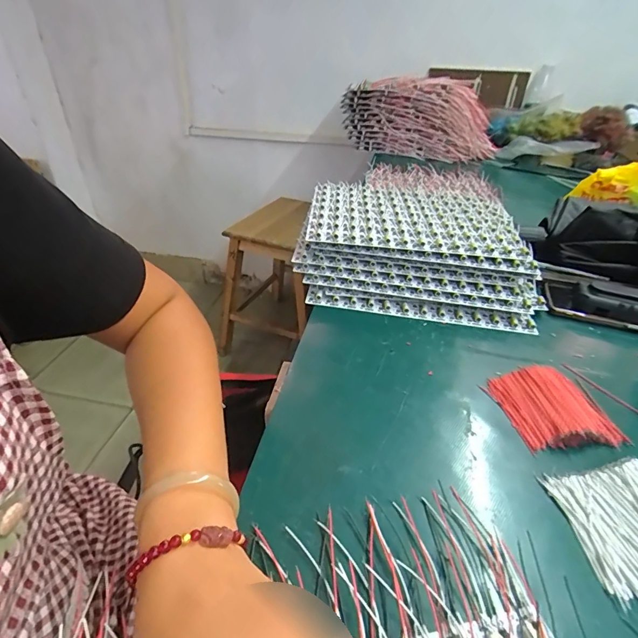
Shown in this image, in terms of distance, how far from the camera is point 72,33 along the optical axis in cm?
137.4

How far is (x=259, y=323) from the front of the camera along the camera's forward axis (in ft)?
4.521

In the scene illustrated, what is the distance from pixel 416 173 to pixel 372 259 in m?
0.561

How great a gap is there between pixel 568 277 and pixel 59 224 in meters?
0.617

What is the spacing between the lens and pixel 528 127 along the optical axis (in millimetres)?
1064

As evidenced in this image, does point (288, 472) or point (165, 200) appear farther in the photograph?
point (165, 200)

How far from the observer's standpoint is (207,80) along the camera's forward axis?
1.395m

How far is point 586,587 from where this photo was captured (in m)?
0.262

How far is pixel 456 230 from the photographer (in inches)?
21.97

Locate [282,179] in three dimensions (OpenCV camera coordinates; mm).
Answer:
(-140, -532, 1506)

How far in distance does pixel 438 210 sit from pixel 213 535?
0.553 meters

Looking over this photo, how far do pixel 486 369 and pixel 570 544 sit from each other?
0.178 meters

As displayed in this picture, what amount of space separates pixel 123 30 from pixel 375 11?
0.902 metres

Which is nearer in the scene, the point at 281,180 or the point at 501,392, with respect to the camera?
the point at 501,392

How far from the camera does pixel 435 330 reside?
0.483 meters

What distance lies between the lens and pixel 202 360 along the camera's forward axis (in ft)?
1.082

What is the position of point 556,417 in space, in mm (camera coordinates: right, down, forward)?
(218, 90, 362)

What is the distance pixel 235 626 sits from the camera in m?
0.182

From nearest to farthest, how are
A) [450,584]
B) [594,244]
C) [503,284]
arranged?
[450,584]
[503,284]
[594,244]

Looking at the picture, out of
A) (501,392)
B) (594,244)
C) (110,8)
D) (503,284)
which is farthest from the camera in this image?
(110,8)

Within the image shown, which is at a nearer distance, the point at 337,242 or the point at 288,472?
the point at 288,472

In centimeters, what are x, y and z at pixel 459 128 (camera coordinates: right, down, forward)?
(38.0, -51.4, 106.8)

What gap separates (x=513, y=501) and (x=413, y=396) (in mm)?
121
